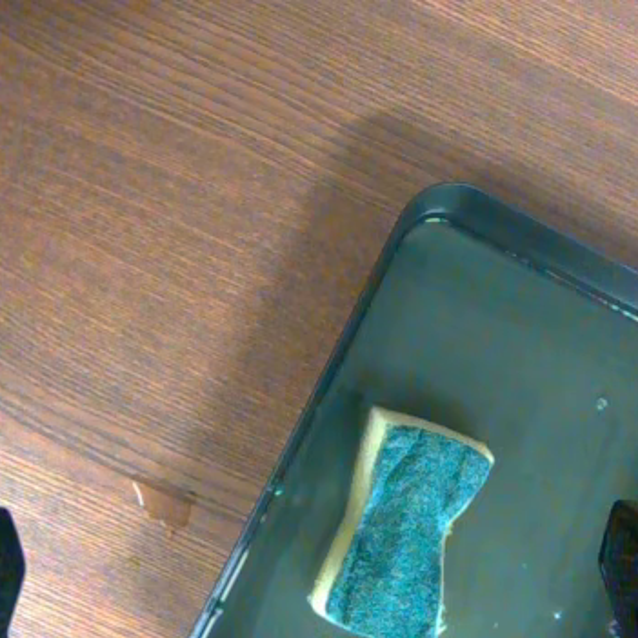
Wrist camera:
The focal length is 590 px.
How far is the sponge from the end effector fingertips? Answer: Something like 16.1 cm.
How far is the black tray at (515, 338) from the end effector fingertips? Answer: Something like 21.4 cm.
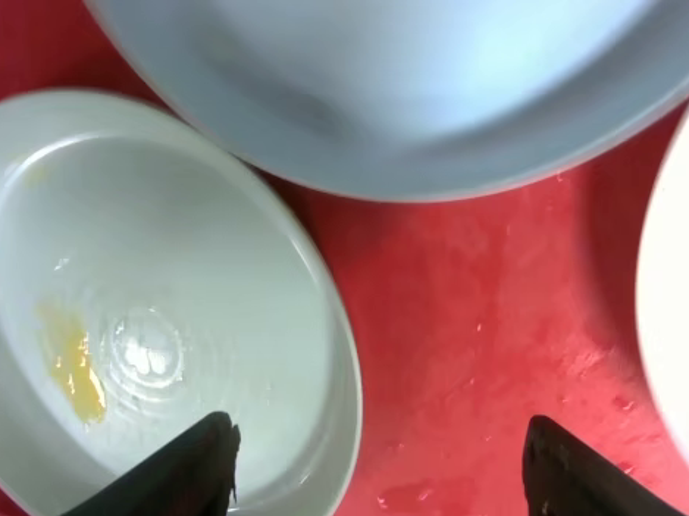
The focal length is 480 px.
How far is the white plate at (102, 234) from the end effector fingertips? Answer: Something like 14.1 cm.
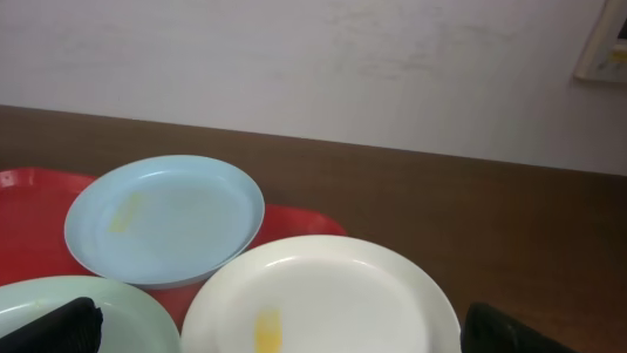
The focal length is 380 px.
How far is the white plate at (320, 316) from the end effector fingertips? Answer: Something like 20.5 cm.
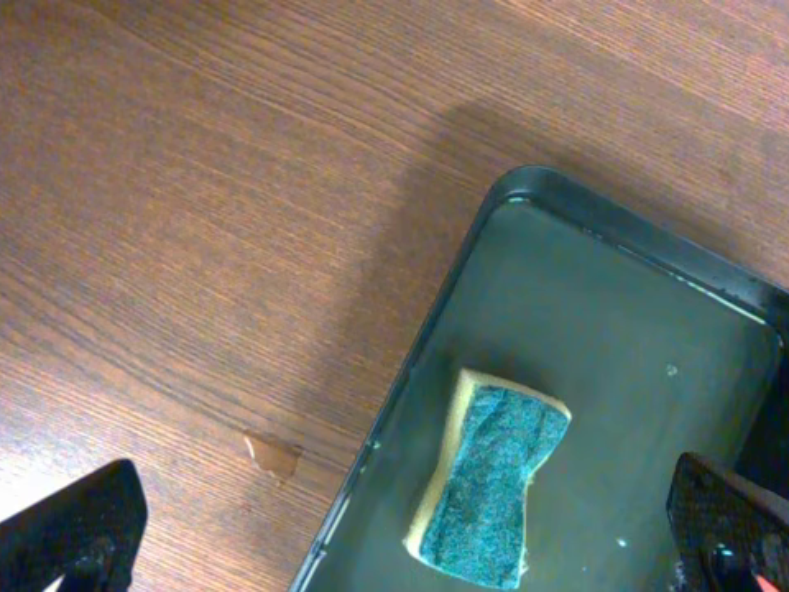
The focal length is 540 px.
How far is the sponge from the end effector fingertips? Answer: Something like 16.1 cm.
